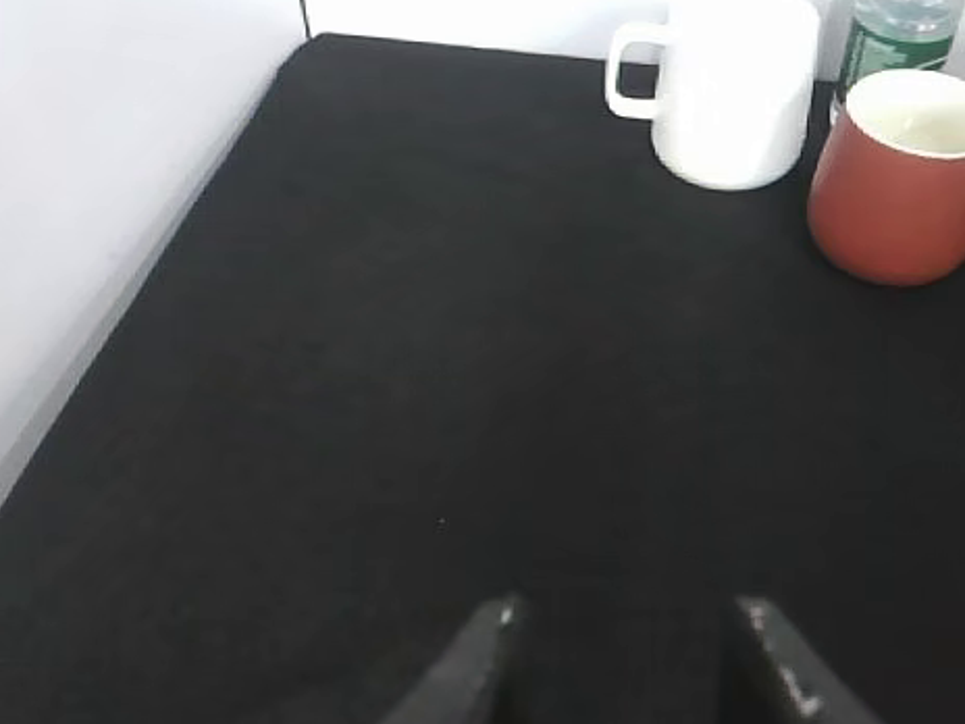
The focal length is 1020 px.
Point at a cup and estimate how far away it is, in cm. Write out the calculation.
Location: (920, 154)
Edges: (866, 278), (960, 81)
Span in pixels = sqrt((960 - 866)^2 + (278 - 81)^2) = 218 px
Physical span: about 10.7 cm
Distance = focal length * physical span / span in pixels = 1020 * 10.7 / 218 = 50.1 cm
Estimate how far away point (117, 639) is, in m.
0.364
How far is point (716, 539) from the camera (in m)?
0.407
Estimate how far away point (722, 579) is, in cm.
39.4
